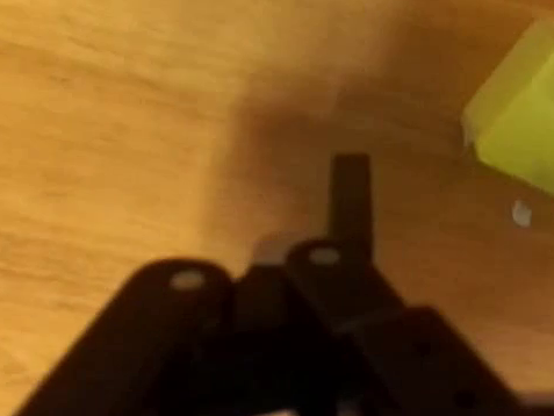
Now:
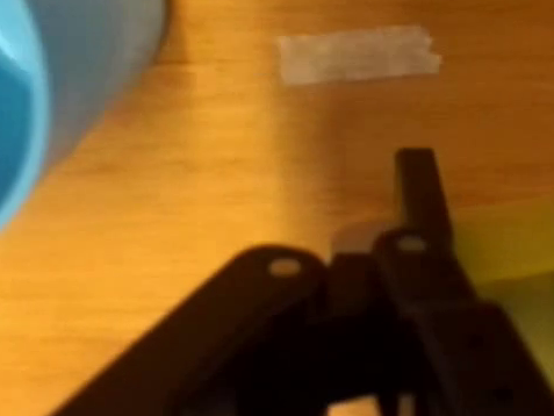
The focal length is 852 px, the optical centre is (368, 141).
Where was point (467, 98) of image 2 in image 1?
out of view
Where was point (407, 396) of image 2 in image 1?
on the gripper
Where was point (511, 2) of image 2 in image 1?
out of view
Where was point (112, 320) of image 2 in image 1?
out of view
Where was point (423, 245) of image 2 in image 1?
on the gripper
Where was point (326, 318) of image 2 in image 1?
on the gripper
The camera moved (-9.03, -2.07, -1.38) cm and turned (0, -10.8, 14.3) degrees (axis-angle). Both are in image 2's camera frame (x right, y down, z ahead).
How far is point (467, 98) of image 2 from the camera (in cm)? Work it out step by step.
Match in image 1: out of view, so can't triangulate
Estimated depth: about 21.8 cm
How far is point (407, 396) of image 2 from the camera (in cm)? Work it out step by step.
Match in image 1: it moves with the camera, so can't triangulate
Estimated depth: about 10.5 cm
